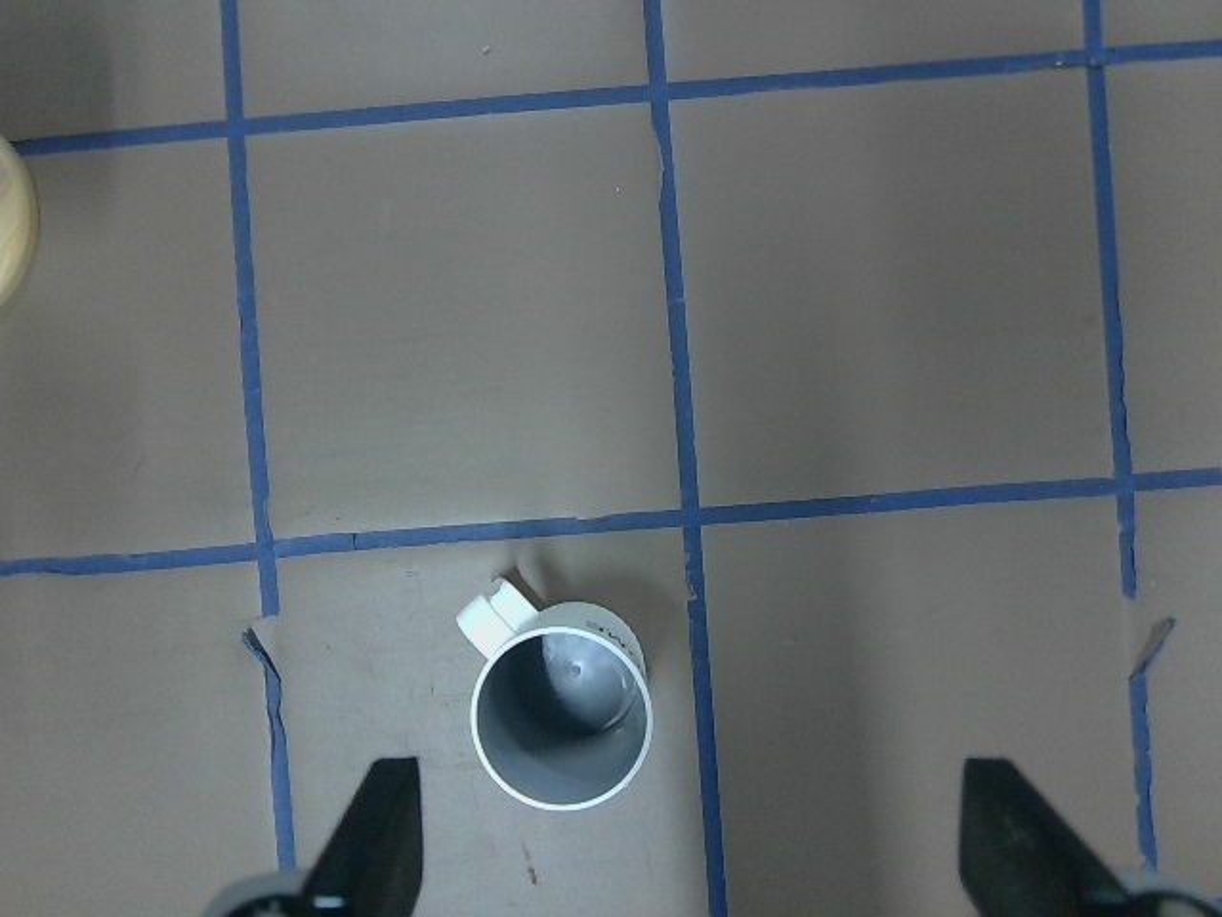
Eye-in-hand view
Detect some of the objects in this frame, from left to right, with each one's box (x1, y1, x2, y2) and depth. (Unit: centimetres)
1. cream round object: [0, 138, 38, 309], 48.3 cm
2. white mug: [456, 579, 653, 810], 49.7 cm

